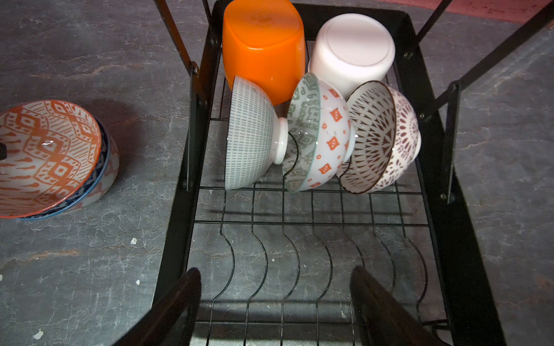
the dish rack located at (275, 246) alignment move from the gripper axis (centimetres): 0.5 right and 10.0 down
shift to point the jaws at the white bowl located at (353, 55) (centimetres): 10.0 right and 9.5 up
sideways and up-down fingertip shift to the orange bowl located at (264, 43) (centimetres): 0.7 left and 10.5 up
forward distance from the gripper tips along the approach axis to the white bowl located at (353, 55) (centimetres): 20.7
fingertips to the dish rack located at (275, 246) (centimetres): 14.9
